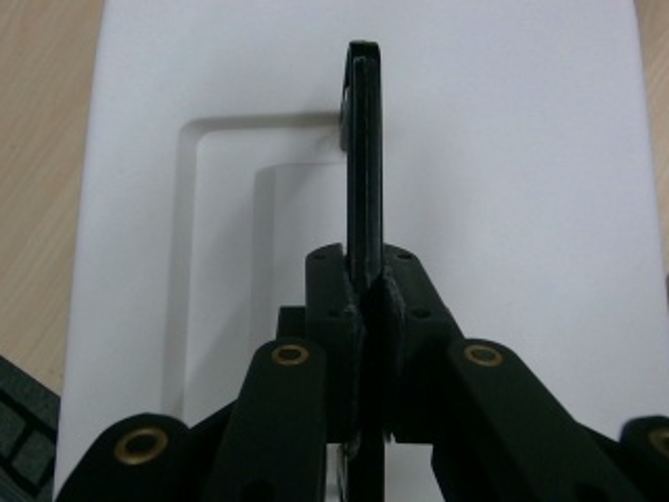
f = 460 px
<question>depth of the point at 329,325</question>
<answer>0.078 m</answer>
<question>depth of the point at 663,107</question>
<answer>0.303 m</answer>
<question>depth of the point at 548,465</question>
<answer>0.052 m</answer>
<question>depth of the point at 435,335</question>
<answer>0.078 m</answer>
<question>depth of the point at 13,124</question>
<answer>0.331 m</answer>
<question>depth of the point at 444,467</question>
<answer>0.075 m</answer>
